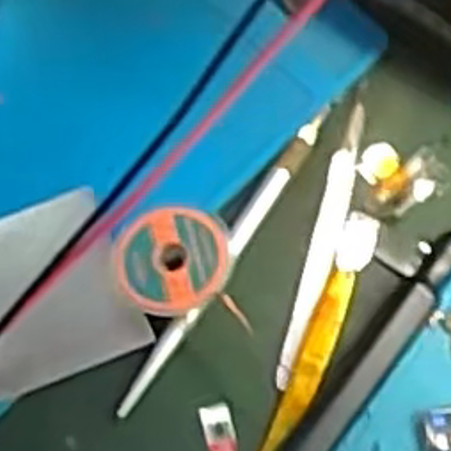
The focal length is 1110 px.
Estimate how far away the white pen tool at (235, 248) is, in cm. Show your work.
Edge pixels: (323, 110), (119, 418)
True size across the view ≈ 14.1 cm
Apparent size = √((323 − 119)² + (418 − 110)²) = 369 px
Distance from the camera = focal length × true size / apparent size = 1110 × 14.1 / 369 = 42.4 cm
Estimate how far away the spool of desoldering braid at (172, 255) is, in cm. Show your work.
Edge pixels: (113, 261), (231, 261)
True size across the view ≈ 4.4 cm
Apparent size = 231 − 113 = 118 px
Distance from the camera = focal length × true size / apparent size = 1110 × 4.4 / 118 = 41.4 cm
